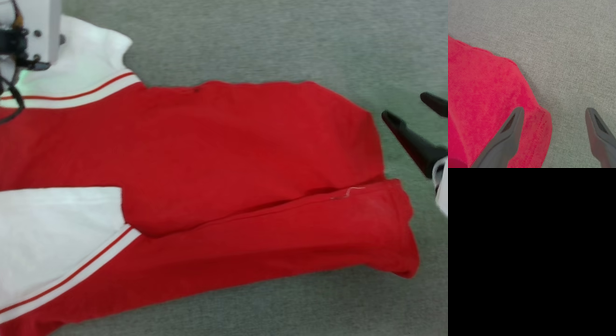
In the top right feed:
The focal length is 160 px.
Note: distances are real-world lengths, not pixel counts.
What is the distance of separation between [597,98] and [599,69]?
0.121 ft

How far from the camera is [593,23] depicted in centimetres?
20.6

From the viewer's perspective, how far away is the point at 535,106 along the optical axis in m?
0.158

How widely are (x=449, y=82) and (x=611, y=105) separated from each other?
7.18 inches

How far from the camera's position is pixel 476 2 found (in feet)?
0.830

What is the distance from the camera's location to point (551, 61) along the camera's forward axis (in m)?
0.188

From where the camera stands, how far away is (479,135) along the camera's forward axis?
0.520ft

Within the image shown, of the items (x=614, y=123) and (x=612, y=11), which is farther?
(x=612, y=11)

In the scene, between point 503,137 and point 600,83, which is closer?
point 503,137

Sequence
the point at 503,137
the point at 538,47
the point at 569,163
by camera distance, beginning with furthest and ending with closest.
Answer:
the point at 538,47 > the point at 569,163 > the point at 503,137

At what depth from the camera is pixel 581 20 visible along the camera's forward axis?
0.691 ft

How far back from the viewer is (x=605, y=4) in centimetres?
22.3

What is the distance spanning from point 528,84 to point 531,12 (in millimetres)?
116

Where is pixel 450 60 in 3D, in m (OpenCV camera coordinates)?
(-0.096, -0.027, 0.202)

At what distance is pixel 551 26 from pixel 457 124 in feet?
0.533

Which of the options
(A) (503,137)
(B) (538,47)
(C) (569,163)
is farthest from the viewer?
(B) (538,47)

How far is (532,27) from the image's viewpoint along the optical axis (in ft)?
0.705

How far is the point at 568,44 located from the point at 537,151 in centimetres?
13.1

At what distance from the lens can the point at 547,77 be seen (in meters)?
0.180

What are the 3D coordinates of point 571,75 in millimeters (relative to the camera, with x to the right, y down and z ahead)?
(45, -9, 176)

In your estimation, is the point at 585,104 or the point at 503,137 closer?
the point at 503,137

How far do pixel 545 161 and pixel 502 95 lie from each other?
0.262 feet

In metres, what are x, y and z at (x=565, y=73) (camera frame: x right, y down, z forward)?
(0.038, -0.013, 0.179)
